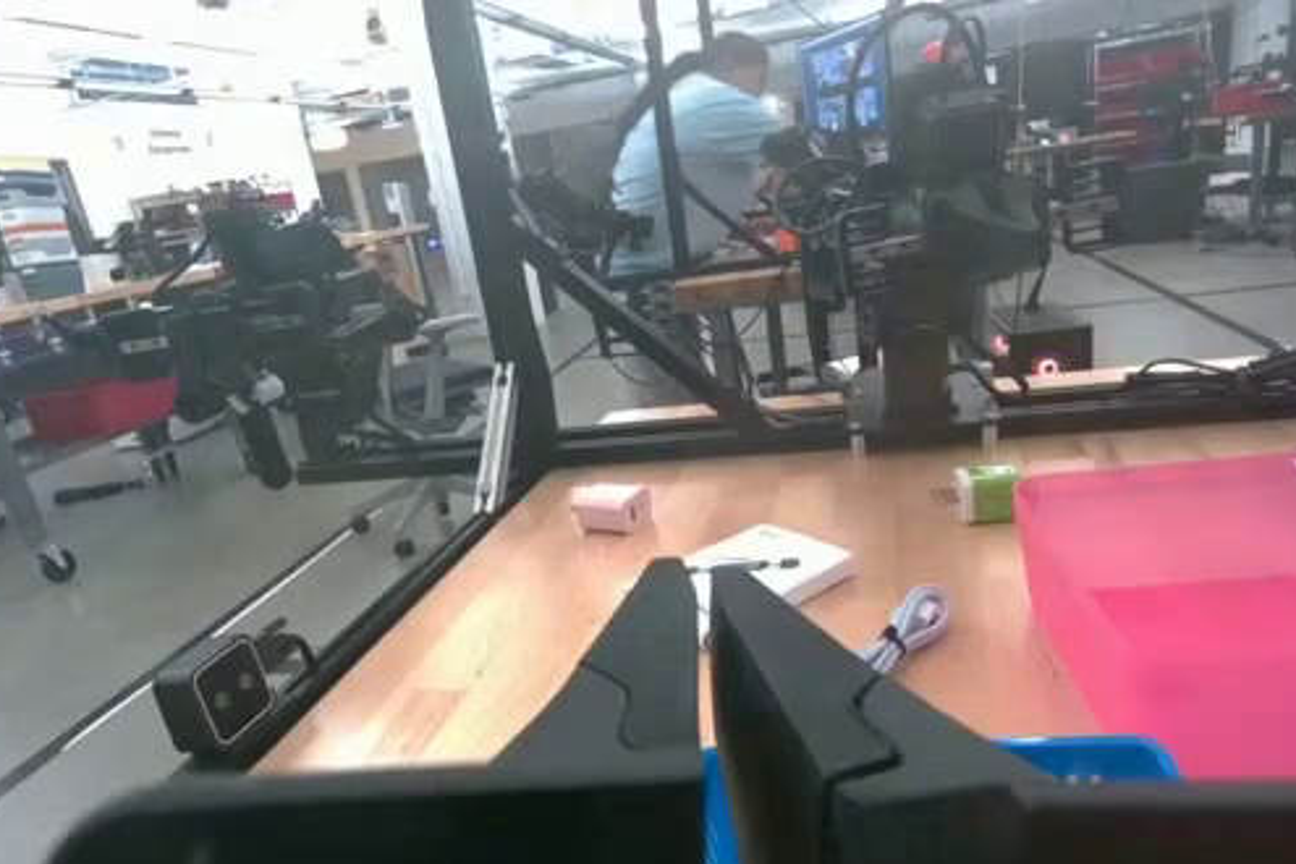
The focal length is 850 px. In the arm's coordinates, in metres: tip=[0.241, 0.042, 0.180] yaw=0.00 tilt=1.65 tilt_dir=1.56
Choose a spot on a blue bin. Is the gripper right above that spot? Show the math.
Blue bin: at (1077, 757)
Going straight down, the gripper lands: below the picture
Gap right in the picture ≈ 0.107 m
Gap up in the picture ≈ 0.137 m
Picture right, in the arm's axes = (cos(yaw), sin(yaw)) = (cos(0.00), sin(0.00)) = (1.000, 0.000)
Picture up, in the arm's axes = (-sin(yaw), cos(yaw)) = (0.000, 1.000)
Move = gap right · picture right + gap up · picture up = 0.107 · (1.000, 0.000) + 0.137 · (0.000, 1.000) = (0.107, 0.137) m
Goal = tip + move = (0.241, 0.042) + (0.107, 0.137) = (0.348, 0.179) m
Length of the move = √(0.107² + 0.137²) = 0.174 m
Lined up (within 0.02 m)? 0.174 ≥ 0.02, so no
